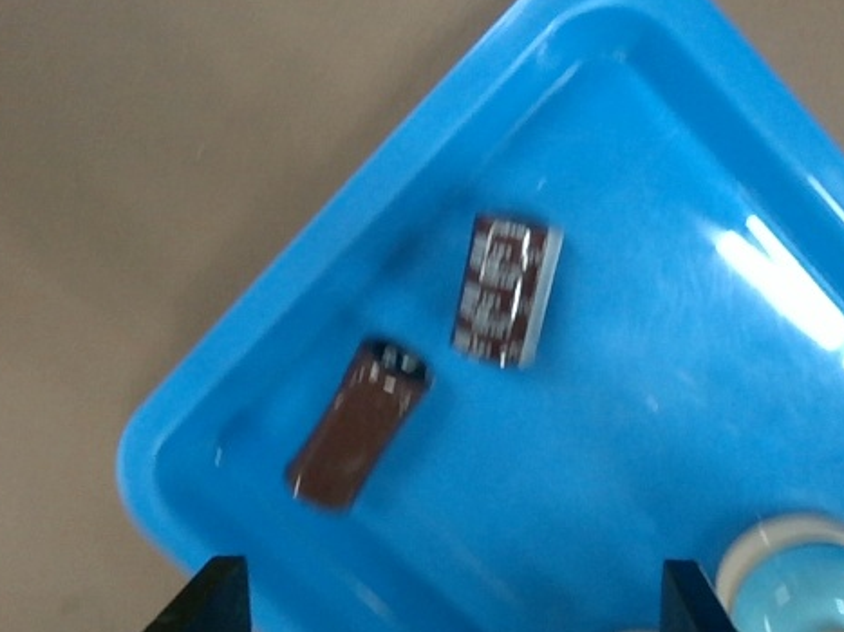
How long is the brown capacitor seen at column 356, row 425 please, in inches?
2.5in
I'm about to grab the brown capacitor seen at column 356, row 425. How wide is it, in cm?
2.3cm
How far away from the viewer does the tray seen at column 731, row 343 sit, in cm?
24.9cm
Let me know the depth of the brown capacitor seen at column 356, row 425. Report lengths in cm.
23.9cm
